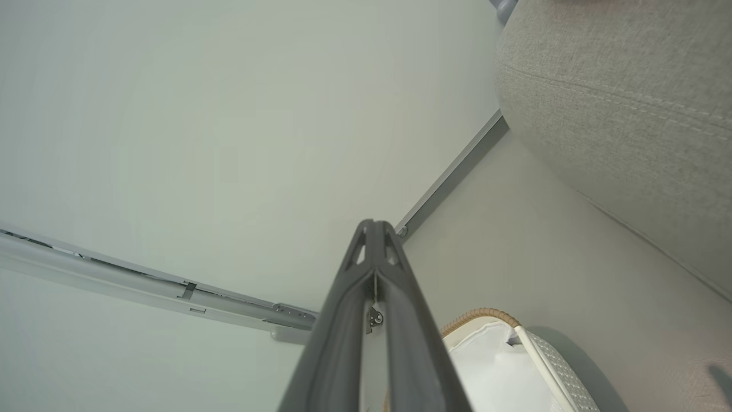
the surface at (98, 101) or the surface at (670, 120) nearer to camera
surface at (670, 120)

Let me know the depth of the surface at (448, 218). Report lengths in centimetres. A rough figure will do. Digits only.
75

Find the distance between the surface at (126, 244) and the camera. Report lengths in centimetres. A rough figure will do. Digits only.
67

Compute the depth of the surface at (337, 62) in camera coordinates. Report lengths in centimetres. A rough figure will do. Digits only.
54

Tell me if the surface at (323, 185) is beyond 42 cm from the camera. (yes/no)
yes

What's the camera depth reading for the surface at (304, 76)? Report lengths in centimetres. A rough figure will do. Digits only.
54

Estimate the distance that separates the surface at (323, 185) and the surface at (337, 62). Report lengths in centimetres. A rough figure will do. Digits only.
27

